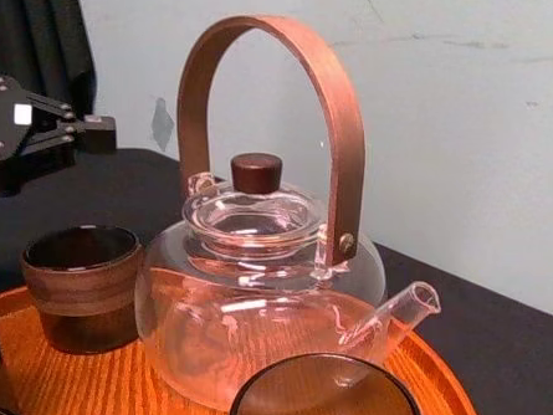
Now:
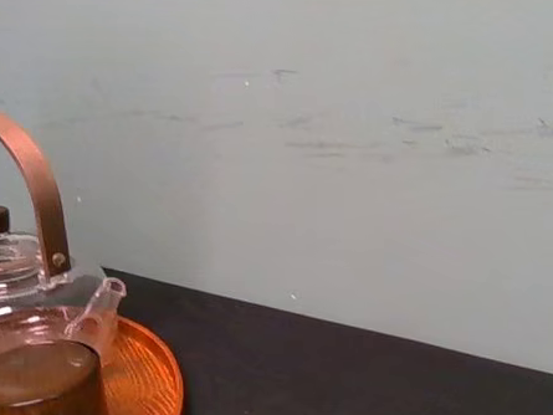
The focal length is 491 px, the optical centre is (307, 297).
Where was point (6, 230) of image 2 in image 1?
[277, 189]
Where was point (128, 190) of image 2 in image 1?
[388, 139]
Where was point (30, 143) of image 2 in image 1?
[338, 68]
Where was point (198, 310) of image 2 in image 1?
[462, 306]
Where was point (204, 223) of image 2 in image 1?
[487, 192]
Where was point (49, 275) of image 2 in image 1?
[330, 262]
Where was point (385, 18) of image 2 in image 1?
out of view
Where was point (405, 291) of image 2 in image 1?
out of view
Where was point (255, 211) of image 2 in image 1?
out of view
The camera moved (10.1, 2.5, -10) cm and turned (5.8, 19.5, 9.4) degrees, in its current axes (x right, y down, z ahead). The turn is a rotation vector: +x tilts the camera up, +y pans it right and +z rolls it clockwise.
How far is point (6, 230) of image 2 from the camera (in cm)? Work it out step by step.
In image 1: (277, 189)
Lens distortion: small
With the camera's turn undone = (277, 189) rotated by (-5.8, -19.5, -9.4) degrees = (86, 254)
Disparity in x = 86 − 6 = 80 px
Pixels from centre = 86 − 307 = -221 px
Depth = (focal length × move right − pixels from centre × move ahead) / disparity = (491 × 10.1 − (-221) × (-10)) / 80 = (4959.1 − 2210) / 80 = 2749.1 / 80 = 34.4 cm
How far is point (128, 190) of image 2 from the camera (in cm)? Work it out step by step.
In image 1: (388, 139)
Lens distortion: small
With the camera's turn undone = (388, 139) rotated by (-5.8, -19.5, -9.4) degrees = (197, 194)
Disparity in x = 197 − 128 = 69 px
Pixels from centre = 197 − 307 = -110 px
Depth = (focal length × move right − pixels from centre × move ahead) / disparity = (491 × 10.1 − (-110) × (-10)) / 69 = (4959.1 − 1100) / 69 = 3859.1 / 69 = 55.9 cm
